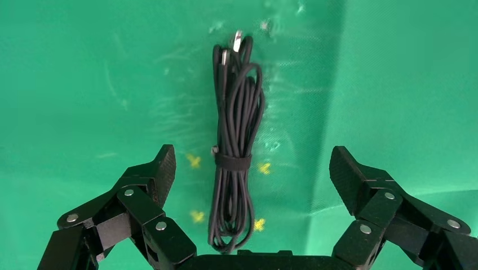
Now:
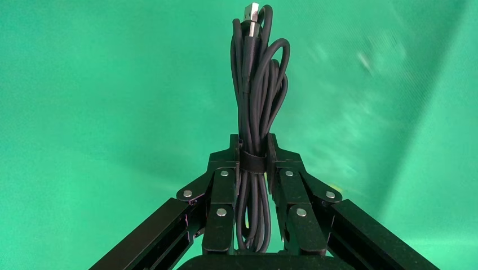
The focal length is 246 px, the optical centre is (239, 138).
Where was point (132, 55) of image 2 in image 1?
[26, 61]
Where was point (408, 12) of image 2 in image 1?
out of view
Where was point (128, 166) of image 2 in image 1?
[59, 177]
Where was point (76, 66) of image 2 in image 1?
out of view
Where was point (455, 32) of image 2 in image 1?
out of view
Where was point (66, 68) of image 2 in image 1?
out of view
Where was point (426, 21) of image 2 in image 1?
out of view
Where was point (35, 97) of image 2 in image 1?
out of view
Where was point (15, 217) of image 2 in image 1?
out of view
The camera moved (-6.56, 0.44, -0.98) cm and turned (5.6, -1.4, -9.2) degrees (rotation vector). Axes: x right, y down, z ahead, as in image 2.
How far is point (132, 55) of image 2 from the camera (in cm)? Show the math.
Same point in image 1: (26, 61)
Lens distortion: small
Without the rotation = (26, 61) rotated by (-5.6, 1.4, 9.2) degrees = (55, 57)
Shift in x = 55 - 132 = -77 px
Pixels from centre = 55 - 239 = -184 px
Depth = (focal length * move right - pixels from centre * move ahead) / shift = (246 * (-6.56) - (-184) * (-0.98)) / (-77) = (-1613.76 - 180.32) / (-77) = -1794.08 / (-77) = 23.3 cm
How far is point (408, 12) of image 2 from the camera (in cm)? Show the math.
Same point in image 1: out of view, so can't triangulate
Estimated depth: about 18.4 cm
